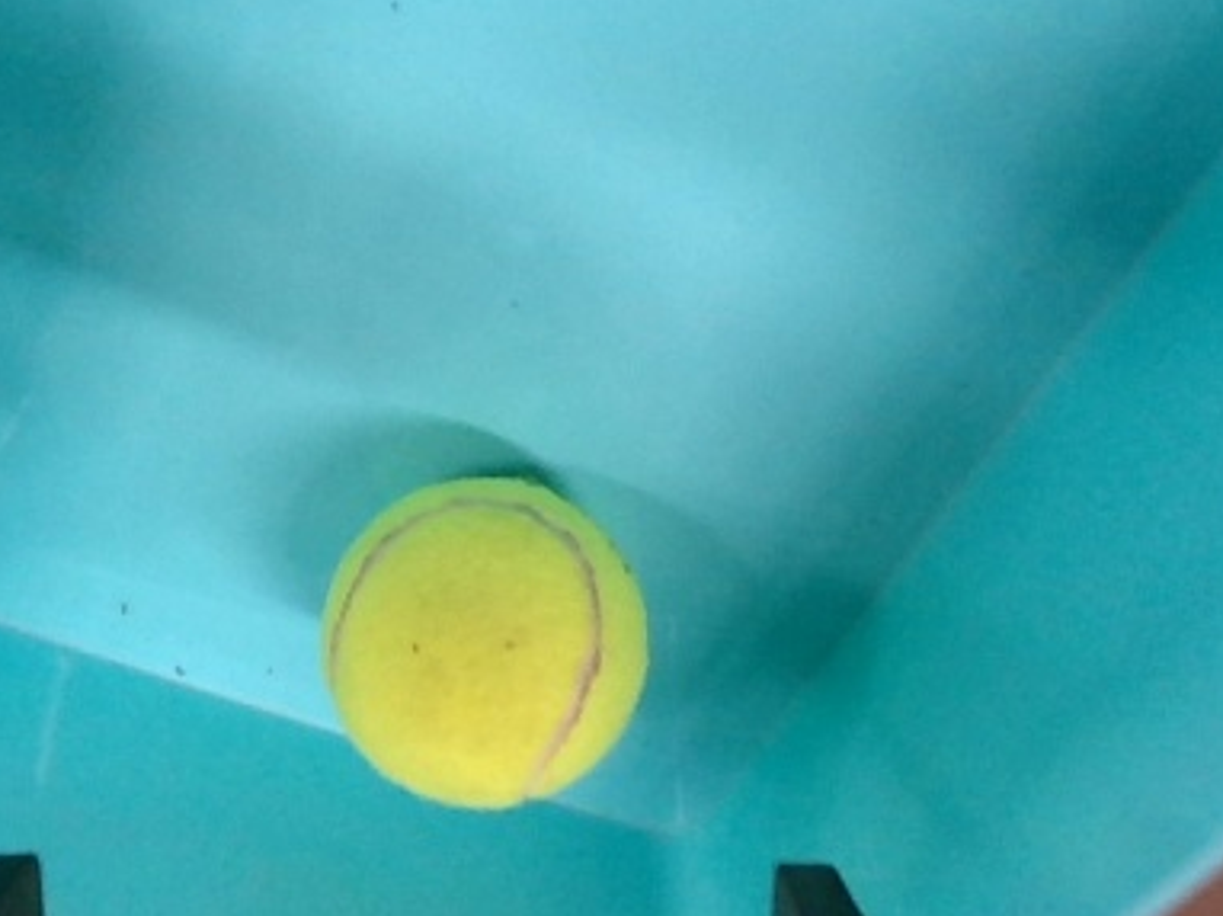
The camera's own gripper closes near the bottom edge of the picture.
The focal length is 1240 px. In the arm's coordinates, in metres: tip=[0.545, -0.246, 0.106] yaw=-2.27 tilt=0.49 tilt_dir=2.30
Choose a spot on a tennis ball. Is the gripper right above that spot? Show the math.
Tennis ball: pixel (481, 626)
Spot straight below the gripper: (465, 548)
Error right in the picture ~ 0.003 m
Error up in the picture ~ -0.009 m
Picture right, in the arm's axes = (cos(yaw), sin(yaw)) = (cos(-2.27), sin(-2.27)) = (-0.644, -0.765)
Picture up, in the arm's axes = (-sin(yaw), cos(yaw)) = (0.765, -0.644)
Move = error right * picture right + error up * picture up = 0.003 * (-0.644, -0.765) + (-0.009) * (0.765, -0.644) = (-0.009, 0.004) m
Goal = tip + move = (0.545, -0.246) + (-0.009, 0.004) = (0.536, -0.242) m
Distance to move = sqrt((-0.009)**2 + 0.004**2) = 0.010 m
Lined up (within 0.02 m)? 0.010 < 0.02, so yes
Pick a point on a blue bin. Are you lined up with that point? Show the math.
Blue bin: pixel (91, 129)
Spot straight below the gripper: (465, 548)
Error right in the picture ~ -0.070 m
Error up in the picture ~ 0.063 m
Picture right, in the arm's axes = (cos(yaw), sin(yaw)) = (cos(-2.27), sin(-2.27)) = (-0.644, -0.765)
Picture up, in the arm's axes = (-sin(yaw), cos(yaw)) = (0.765, -0.644)
Move = error right * picture right + error up * picture up = -0.070 * (-0.644, -0.765) + 0.063 * (0.765, -0.644) = (0.093, 0.013) m
Goal = tip + move = (0.545, -0.246) + (0.093, 0.013) = (0.638, -0.233) m
Distance to move = sqrt(0.093**2 + 0.013**2) = 0.094 m
Lined up (within 0.02 m)? 0.094 >= 0.02, so no
